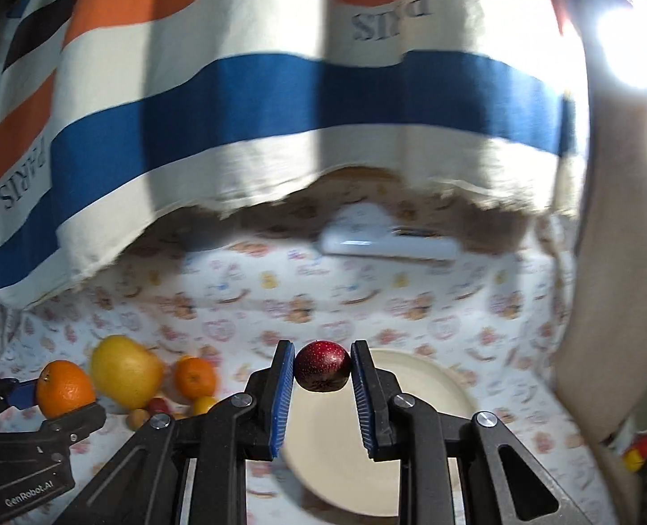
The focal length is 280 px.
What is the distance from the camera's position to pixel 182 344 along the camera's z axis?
11.70 inches

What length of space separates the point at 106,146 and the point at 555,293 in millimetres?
520

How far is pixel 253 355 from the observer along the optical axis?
305 millimetres

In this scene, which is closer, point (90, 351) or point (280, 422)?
point (280, 422)

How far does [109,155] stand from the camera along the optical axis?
0.144 m

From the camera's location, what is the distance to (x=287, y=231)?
1.033ft

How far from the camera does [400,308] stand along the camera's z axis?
28.9 centimetres

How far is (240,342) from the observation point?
0.299 metres

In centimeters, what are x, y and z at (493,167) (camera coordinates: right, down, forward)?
(12.8, -7.3, 16.9)

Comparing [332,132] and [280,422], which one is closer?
[280,422]

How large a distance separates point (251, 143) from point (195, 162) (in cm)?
5.5

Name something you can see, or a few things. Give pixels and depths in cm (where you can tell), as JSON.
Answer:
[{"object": "cream plate", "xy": [439, 405]}, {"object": "big yellow fruit", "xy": [125, 373], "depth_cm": 19.7}, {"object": "small dark red fruit", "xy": [322, 366], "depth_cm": 10.9}, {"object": "big striped towel", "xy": [278, 101], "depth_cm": 16.5}]

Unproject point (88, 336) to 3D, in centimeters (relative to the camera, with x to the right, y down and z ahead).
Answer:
(-35.4, 10.5, 29.0)

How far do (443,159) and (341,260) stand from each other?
0.133m

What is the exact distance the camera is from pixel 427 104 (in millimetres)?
175

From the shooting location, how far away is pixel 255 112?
16.1cm

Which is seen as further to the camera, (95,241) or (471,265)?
(471,265)

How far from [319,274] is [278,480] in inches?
7.90
